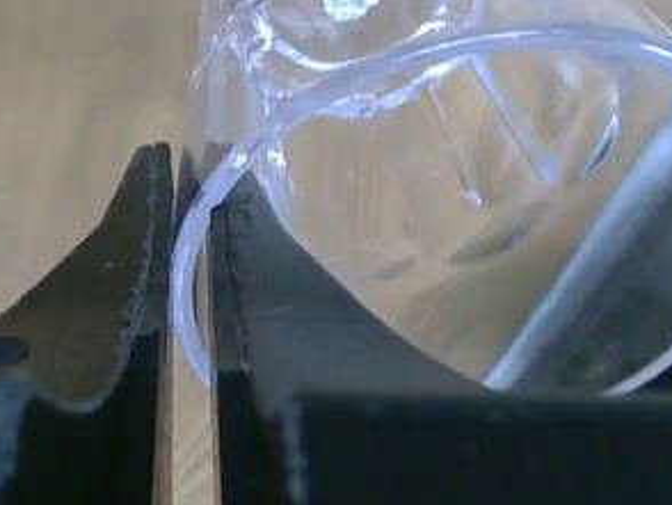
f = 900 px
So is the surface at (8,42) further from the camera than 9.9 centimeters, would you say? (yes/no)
yes
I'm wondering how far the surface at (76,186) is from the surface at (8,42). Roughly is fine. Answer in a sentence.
I get 4 centimeters.
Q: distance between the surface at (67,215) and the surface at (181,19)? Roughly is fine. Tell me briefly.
Best guess: 6 centimeters.
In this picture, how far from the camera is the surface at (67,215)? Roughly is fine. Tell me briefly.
About 22 centimeters from the camera.
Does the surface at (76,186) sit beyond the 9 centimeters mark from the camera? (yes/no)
yes
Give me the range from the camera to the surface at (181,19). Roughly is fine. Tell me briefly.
20 centimeters.
